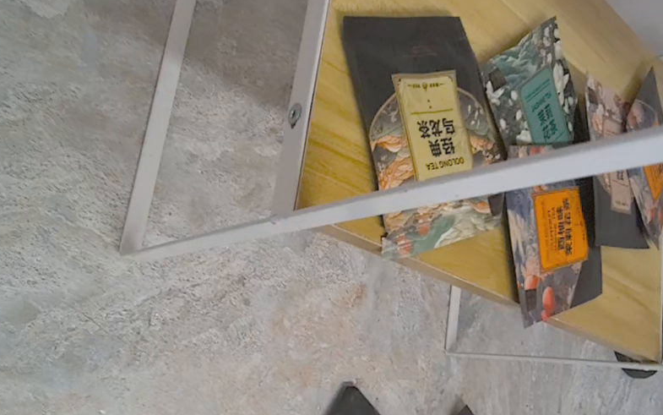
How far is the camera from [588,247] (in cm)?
29.8

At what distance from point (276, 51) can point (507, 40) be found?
169mm

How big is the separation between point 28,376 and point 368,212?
0.204 meters

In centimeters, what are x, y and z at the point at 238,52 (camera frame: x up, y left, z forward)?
(9.3, 6.2, 37.6)

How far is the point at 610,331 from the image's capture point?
1.039ft

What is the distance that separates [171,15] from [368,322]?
9.28 inches

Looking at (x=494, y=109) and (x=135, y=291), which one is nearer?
(x=494, y=109)

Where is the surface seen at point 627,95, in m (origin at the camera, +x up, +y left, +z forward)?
(0.064, -0.185, 0.365)

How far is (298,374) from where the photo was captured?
37.1 centimetres

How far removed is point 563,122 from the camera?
29.8 centimetres

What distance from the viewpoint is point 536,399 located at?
53.5 centimetres

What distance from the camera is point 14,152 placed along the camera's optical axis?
0.930 feet

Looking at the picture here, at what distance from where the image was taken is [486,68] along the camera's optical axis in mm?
264

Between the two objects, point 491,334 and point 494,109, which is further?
point 491,334

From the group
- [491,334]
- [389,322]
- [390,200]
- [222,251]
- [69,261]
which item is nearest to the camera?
[390,200]

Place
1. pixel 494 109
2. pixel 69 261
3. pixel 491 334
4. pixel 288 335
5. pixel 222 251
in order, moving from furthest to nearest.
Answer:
pixel 491 334 → pixel 288 335 → pixel 222 251 → pixel 69 261 → pixel 494 109

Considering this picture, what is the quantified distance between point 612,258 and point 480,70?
0.461ft

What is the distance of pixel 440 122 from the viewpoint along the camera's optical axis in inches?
9.34

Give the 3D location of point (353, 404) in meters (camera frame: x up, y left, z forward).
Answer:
(-0.132, -0.015, 0.394)

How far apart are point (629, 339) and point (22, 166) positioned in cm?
34.5

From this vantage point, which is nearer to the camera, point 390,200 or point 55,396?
point 390,200

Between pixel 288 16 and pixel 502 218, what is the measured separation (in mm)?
222

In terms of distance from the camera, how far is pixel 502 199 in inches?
10.08
